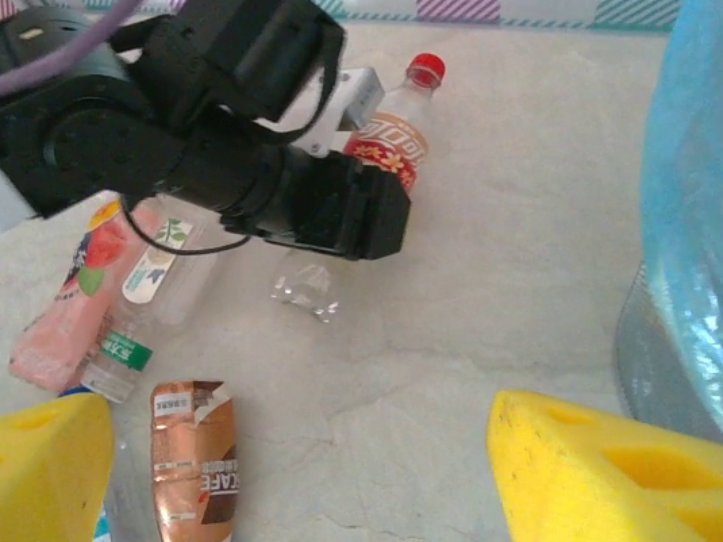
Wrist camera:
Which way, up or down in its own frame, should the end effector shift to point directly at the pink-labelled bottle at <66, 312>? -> Down.
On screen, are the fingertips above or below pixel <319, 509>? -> Above.
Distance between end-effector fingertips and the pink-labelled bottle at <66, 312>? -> 15.2 inches.
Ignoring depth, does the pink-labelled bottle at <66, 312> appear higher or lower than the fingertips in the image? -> Higher.
